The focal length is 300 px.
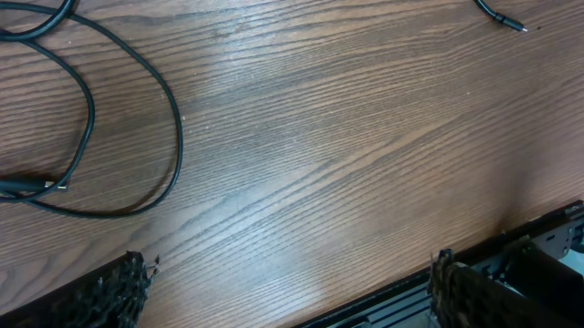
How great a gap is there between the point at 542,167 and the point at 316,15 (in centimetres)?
37.5

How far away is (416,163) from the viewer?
1.075 feet

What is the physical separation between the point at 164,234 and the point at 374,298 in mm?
272

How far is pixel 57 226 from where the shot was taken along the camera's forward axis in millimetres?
240

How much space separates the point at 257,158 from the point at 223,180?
0.123 ft

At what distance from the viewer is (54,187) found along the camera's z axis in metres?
0.219

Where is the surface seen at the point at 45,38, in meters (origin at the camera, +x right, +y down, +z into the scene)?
(-0.164, -0.083, 0.194)

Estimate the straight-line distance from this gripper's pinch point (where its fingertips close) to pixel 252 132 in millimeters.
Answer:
178

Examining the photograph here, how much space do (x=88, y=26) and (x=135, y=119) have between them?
0.222 ft

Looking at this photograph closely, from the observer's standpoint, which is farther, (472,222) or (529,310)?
(472,222)

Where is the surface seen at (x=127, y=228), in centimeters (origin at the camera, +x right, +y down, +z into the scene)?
(-14.5, 5.6, 25.8)

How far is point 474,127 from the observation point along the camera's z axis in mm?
333

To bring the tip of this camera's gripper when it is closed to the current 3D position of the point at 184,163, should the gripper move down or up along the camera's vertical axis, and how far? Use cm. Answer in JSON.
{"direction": "up", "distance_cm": 3.5}

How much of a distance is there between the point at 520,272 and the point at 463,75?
261 millimetres

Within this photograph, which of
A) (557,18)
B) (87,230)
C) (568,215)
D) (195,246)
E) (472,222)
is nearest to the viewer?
(87,230)

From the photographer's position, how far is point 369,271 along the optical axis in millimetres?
370

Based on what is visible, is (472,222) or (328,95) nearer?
(328,95)

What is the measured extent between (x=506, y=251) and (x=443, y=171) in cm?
15.8

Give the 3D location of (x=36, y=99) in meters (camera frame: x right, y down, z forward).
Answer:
(-0.179, -0.045, 0.204)

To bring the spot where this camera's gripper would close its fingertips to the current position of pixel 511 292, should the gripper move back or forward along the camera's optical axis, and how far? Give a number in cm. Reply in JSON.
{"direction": "back", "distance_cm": 2.6}

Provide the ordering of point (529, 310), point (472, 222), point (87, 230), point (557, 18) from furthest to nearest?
point (472, 222)
point (557, 18)
point (87, 230)
point (529, 310)

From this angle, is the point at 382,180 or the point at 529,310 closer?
the point at 529,310

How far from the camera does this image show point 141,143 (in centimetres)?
23.5

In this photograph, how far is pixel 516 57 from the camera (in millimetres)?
314

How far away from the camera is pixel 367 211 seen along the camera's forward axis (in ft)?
1.091

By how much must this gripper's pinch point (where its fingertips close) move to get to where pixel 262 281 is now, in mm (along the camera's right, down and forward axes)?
(-33, 94, 230)

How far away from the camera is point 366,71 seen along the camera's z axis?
26.9 cm
